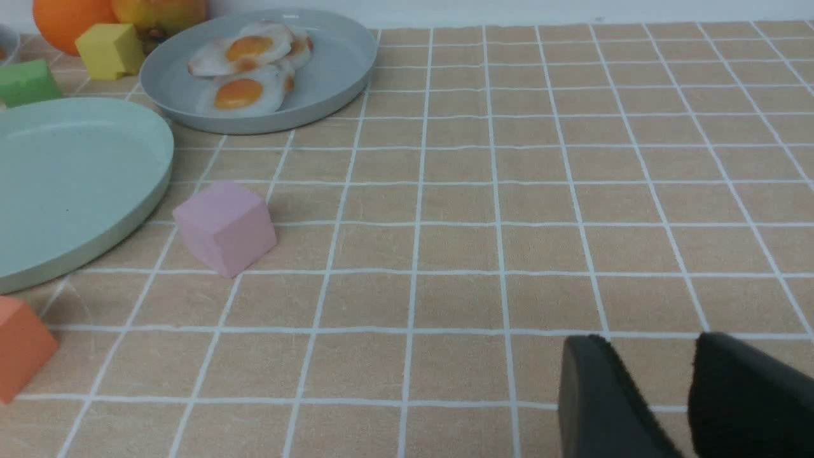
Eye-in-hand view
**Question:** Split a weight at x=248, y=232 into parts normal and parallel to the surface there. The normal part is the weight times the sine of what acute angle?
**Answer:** About 1 degree.

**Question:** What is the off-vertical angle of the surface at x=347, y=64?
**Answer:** About 82 degrees.

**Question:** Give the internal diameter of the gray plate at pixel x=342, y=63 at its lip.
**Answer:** About 7.0 in.

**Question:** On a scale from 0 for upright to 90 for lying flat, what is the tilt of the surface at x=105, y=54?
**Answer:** About 1 degree.

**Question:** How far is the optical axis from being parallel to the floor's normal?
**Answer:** About 48 degrees.

